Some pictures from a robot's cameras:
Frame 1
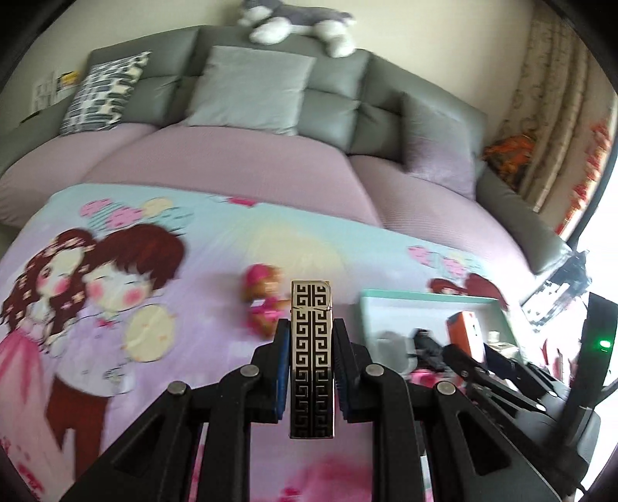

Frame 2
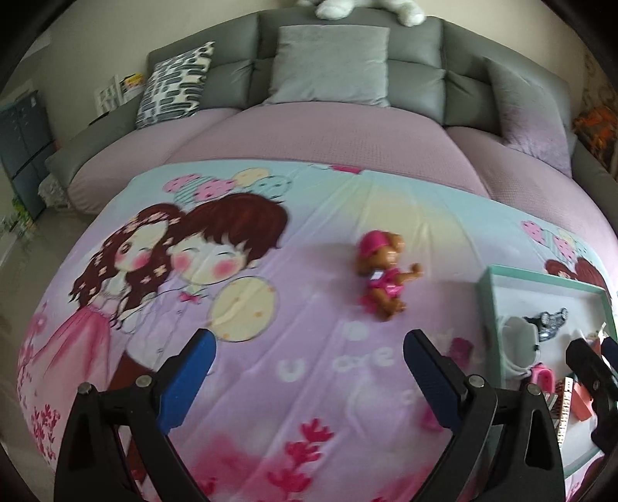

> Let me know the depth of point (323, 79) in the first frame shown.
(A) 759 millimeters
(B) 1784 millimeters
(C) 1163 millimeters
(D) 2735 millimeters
A
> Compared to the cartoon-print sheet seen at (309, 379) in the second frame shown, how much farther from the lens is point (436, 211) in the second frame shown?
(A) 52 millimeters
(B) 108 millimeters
B
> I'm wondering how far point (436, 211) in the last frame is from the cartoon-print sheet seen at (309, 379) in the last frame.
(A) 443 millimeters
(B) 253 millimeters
B
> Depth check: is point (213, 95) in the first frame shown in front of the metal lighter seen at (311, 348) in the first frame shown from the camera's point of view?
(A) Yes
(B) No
B
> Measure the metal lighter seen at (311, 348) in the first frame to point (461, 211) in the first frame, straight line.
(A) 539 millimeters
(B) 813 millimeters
B
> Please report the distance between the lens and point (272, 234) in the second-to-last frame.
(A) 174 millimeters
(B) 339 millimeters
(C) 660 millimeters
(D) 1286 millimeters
B
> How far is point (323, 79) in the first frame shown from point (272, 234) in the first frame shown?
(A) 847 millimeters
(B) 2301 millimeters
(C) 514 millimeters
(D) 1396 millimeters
A
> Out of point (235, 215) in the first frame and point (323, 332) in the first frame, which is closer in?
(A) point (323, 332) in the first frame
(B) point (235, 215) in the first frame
A
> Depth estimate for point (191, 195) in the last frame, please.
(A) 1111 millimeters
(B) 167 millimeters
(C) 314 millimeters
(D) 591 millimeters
C
